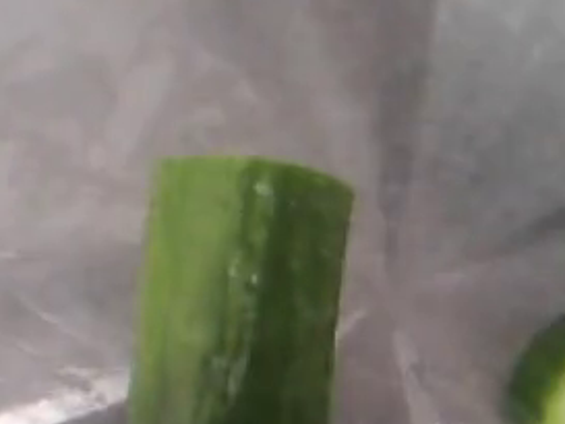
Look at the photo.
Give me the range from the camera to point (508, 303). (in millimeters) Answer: 162 mm
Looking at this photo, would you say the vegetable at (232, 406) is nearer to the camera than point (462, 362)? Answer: Yes
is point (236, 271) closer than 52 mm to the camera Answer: No
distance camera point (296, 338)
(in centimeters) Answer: 11.0 cm
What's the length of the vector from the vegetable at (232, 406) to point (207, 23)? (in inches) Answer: 3.0 in
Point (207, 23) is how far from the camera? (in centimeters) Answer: 16.2 cm
